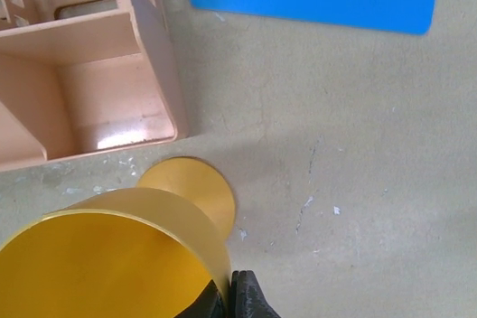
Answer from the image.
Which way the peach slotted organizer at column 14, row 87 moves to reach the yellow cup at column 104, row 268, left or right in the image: right.
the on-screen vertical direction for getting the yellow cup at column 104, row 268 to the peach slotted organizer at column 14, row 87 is up
